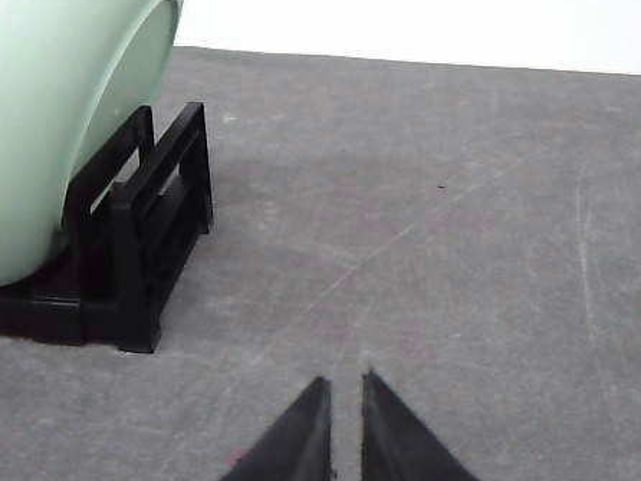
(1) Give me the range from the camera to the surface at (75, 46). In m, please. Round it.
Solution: It's 0.22 m away.
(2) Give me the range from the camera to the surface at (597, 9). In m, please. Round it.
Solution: It's 0.66 m away.
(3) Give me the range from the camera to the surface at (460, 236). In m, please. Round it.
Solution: It's 0.40 m away.
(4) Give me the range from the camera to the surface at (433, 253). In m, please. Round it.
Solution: It's 0.38 m away.
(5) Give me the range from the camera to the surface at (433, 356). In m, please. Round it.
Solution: It's 0.30 m away.
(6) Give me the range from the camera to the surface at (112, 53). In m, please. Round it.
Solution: It's 0.24 m away.
